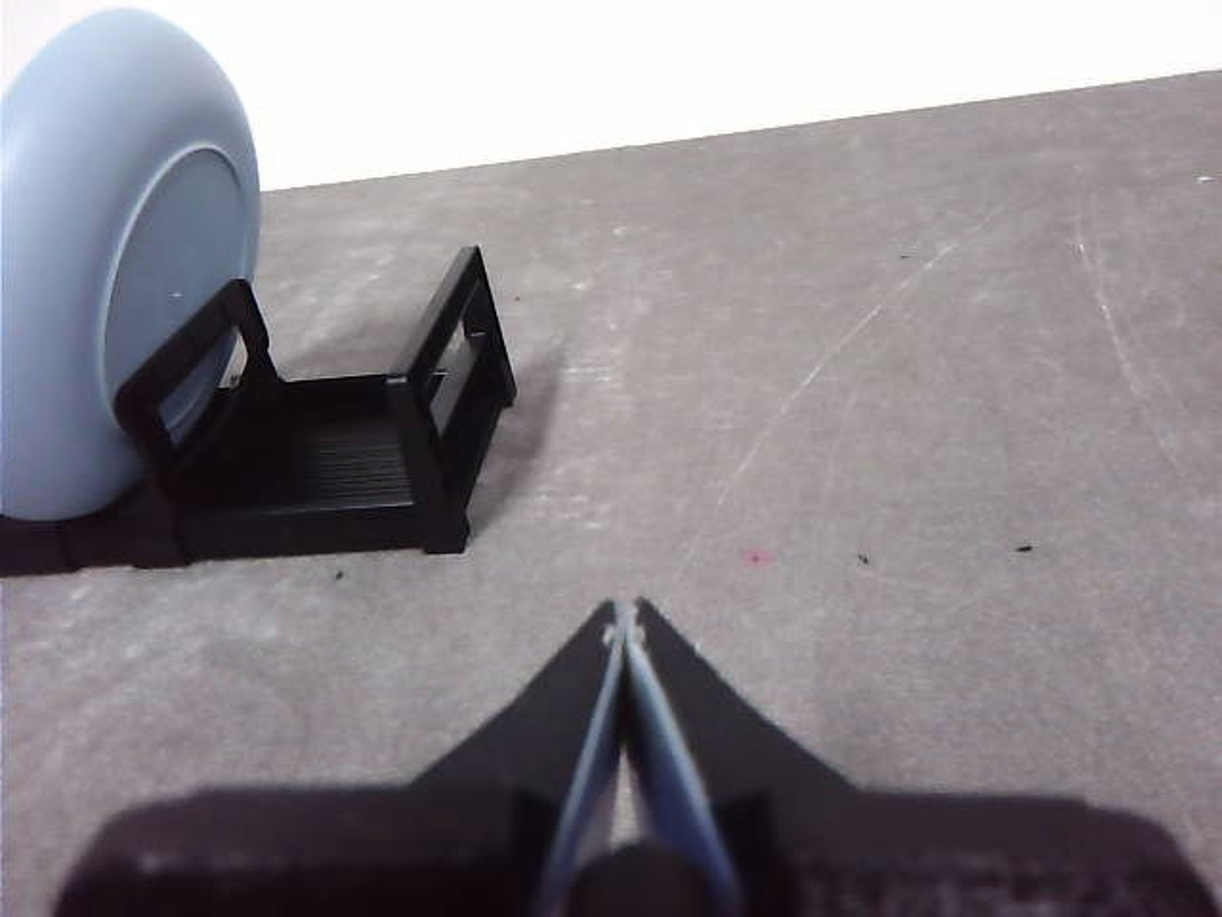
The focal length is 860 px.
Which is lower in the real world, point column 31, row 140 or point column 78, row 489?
It's point column 78, row 489.
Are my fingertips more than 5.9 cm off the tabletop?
Yes.
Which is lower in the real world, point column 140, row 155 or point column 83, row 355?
It's point column 83, row 355.
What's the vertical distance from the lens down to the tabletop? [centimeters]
The camera is at 21.3 cm.
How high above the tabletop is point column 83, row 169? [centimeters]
It's 15.6 cm up.
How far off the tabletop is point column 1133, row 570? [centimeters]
Its height is 0.0 cm.
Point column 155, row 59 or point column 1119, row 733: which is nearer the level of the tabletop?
It's point column 1119, row 733.
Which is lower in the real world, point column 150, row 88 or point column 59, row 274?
Point column 59, row 274 is lower.
